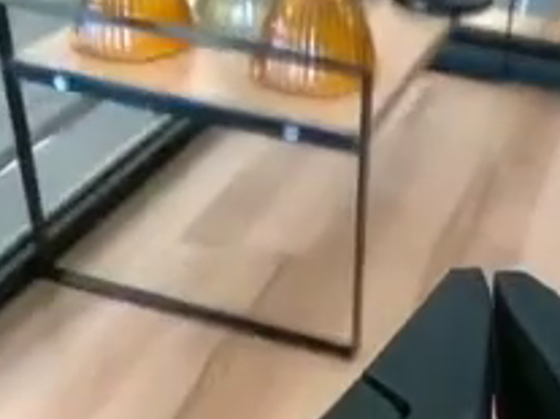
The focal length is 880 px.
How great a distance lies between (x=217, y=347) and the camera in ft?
1.448

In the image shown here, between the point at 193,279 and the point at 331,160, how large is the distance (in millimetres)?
126

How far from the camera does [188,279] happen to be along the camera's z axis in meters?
0.479

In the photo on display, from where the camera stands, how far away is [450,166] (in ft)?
1.795

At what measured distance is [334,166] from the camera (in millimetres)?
550

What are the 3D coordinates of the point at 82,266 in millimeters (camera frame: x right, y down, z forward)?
(-103, 29, 491)

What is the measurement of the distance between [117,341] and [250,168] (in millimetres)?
149

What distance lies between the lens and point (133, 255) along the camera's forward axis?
0.494 meters

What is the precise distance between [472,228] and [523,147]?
0.093m

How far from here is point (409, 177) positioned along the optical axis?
538 mm

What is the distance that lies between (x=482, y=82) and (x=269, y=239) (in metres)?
0.222

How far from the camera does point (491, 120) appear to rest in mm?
583

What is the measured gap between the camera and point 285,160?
21.84 inches

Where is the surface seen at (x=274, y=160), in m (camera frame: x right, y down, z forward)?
(-0.001, -0.031, 0.555)

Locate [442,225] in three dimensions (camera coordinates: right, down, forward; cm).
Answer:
(9.5, 0.9, 50.4)

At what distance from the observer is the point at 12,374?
435 mm

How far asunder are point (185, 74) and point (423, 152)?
0.207 metres
